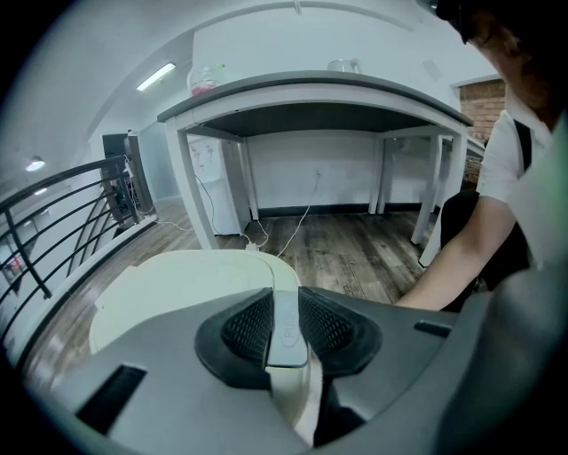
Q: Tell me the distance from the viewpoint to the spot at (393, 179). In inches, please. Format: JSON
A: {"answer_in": 39.9}
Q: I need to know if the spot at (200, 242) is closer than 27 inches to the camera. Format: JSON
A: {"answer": true}
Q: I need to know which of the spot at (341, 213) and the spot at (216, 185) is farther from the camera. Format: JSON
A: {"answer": "spot at (341, 213)"}
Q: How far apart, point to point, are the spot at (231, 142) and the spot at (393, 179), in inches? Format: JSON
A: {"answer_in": 55.4}
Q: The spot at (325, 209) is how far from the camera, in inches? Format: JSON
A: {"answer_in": 47.1}
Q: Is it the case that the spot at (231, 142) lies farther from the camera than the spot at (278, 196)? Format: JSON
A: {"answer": false}
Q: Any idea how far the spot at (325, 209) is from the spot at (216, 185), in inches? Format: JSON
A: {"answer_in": 35.9}
